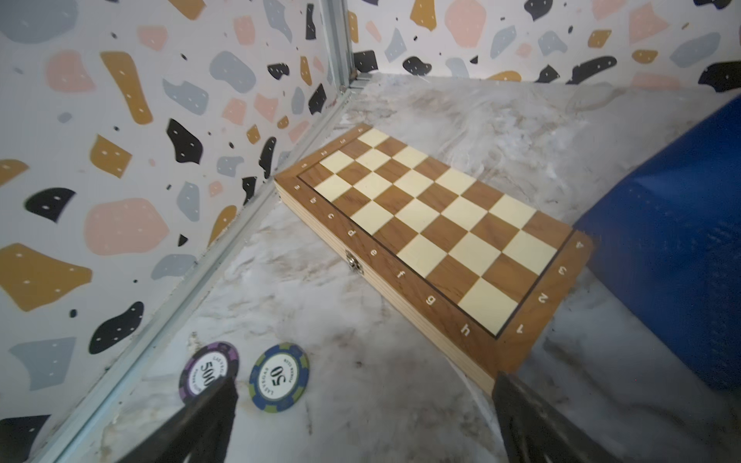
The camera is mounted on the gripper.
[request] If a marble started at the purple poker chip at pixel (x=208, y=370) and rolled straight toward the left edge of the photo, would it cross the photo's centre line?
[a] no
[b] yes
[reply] a
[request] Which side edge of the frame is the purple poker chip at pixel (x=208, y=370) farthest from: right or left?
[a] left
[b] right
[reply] b
